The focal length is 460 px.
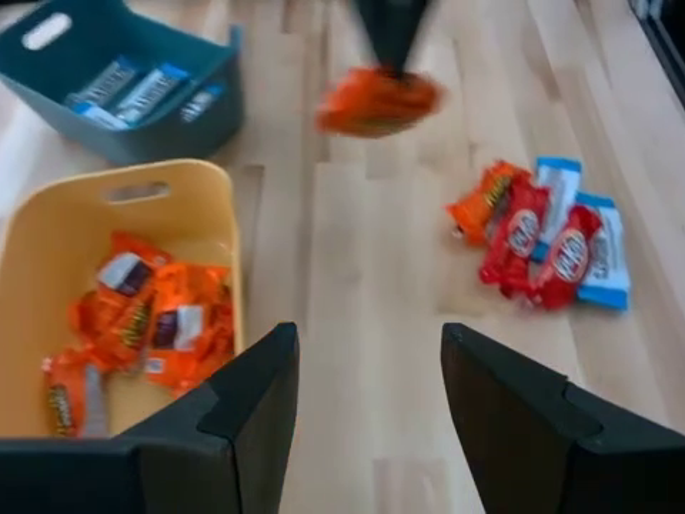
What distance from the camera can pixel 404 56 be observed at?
23.7 centimetres

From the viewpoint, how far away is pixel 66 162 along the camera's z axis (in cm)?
41.5

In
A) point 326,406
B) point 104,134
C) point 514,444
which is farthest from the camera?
point 104,134

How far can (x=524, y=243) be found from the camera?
325mm

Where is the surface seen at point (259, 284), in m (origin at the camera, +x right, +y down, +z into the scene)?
(-0.062, 0.021, 0.340)

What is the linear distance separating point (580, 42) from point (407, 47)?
317 millimetres

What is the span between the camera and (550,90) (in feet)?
1.397

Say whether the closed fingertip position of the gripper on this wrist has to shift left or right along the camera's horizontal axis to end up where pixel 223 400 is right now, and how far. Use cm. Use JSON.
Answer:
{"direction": "left", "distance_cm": 2.5}

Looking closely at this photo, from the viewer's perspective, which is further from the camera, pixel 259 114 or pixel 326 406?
pixel 259 114

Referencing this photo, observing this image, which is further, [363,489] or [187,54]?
[187,54]

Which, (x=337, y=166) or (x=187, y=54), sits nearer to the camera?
(x=337, y=166)

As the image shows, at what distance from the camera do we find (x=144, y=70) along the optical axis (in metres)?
0.467

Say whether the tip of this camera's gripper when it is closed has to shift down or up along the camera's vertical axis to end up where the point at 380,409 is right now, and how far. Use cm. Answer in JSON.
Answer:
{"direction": "down", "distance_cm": 7.6}

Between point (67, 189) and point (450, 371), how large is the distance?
0.293m

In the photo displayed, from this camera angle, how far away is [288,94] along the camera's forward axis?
1.453ft

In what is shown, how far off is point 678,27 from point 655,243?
0.412 m

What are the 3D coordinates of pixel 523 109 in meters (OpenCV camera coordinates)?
(0.160, -0.131, 0.416)

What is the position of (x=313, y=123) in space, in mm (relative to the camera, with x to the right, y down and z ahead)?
(-27, -121, 422)

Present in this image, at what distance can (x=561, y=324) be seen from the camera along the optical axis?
31.1 centimetres

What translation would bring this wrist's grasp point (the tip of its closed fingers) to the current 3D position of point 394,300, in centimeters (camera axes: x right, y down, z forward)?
(2.9, 1.1, 21.8)

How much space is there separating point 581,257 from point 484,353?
25.8cm

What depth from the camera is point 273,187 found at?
1.266 feet

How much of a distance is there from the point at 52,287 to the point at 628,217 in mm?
416

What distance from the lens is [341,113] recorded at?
0.789 feet

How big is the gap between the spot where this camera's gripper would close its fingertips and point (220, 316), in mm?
203

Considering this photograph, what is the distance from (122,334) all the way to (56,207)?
96 millimetres

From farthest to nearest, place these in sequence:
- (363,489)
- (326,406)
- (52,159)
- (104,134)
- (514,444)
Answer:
(52,159), (104,134), (326,406), (363,489), (514,444)
